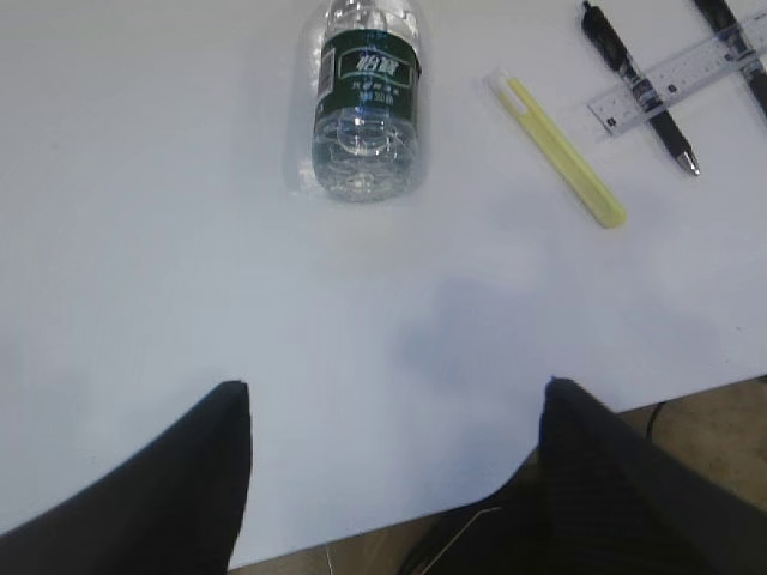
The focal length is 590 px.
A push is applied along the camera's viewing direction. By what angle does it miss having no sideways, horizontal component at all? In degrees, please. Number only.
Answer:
18
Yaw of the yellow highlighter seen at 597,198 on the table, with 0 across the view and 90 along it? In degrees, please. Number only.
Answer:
59
